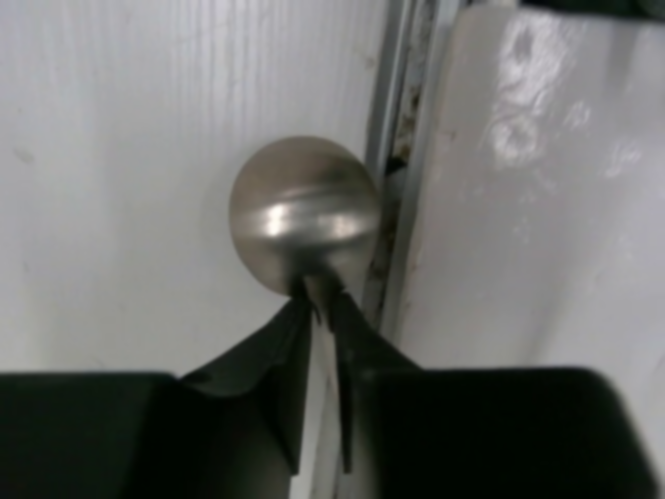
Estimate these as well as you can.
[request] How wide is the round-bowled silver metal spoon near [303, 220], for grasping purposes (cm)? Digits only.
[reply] 5.1
